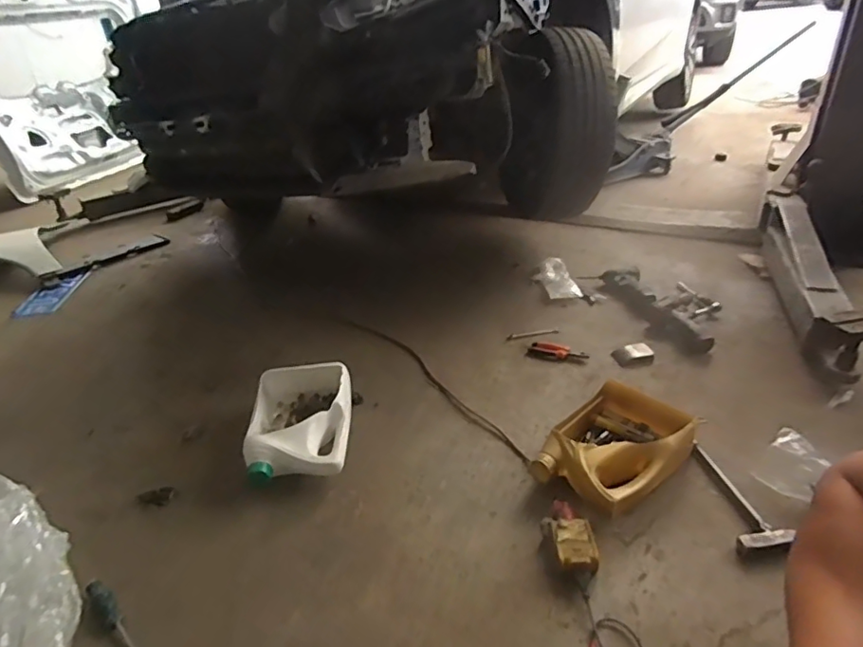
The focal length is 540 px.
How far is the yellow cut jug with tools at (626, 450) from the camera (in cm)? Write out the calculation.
Edge pixels: (561, 421), (671, 475)
True size: about 24.0 cm
Size in the image = sqrt((671 - 561)^2 + (475 - 421)^2) = 123 px
Depth = focal length * true size / size in the image = 540 * 24.0 / 123 = 105.4 cm
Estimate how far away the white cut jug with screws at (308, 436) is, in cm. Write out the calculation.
Edge pixels: (298, 365), (298, 474)
True size: about 23.4 cm
Size in the image = 474 - 365 = 109 px
Depth = focal length * true size / size in the image = 540 * 23.4 / 109 = 115.9 cm
